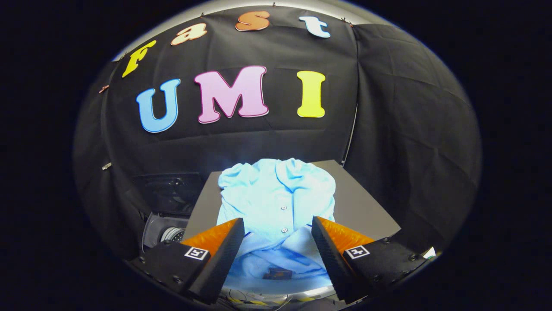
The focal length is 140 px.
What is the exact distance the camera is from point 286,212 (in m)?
0.23

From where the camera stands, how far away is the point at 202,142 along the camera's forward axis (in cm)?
65.9

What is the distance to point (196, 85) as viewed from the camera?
20.04 inches

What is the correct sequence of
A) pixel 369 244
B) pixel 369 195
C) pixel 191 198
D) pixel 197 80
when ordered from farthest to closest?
pixel 197 80 > pixel 191 198 > pixel 369 195 > pixel 369 244

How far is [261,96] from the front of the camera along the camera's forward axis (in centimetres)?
62.1

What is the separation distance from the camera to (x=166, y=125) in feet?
1.82

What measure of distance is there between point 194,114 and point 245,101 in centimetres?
27.2

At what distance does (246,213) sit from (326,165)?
0.910ft

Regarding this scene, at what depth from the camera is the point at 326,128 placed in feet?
2.54

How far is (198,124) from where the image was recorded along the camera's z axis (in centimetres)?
61.2

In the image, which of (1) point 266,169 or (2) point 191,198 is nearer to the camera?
(1) point 266,169

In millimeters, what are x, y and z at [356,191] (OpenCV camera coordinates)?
(179, 81, 286)

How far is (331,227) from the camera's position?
116 millimetres

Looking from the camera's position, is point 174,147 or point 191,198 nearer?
point 191,198

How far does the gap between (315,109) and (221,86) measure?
0.50 meters

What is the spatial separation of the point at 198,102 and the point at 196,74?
180 mm

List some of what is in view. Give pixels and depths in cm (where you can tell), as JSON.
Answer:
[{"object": "grey board", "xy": [366, 207], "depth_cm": 23.8}, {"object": "washing machine", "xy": [166, 230]}, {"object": "light blue shirt", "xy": [276, 203], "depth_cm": 25.0}]

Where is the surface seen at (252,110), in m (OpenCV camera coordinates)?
(-0.132, -0.287, 0.649)
